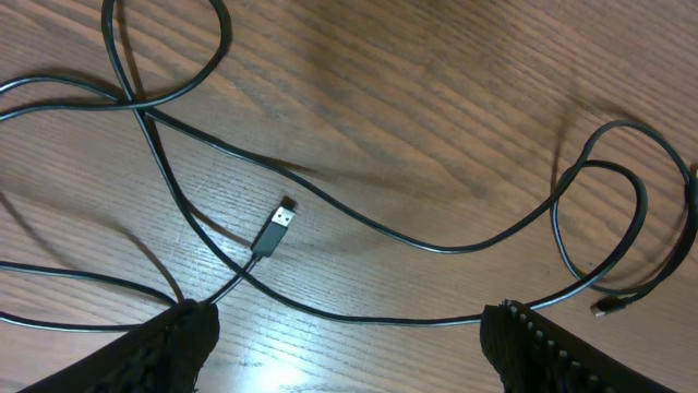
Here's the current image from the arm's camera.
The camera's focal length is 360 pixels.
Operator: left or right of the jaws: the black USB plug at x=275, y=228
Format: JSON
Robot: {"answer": "left"}
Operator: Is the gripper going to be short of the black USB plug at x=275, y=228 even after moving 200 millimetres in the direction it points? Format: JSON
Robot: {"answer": false}
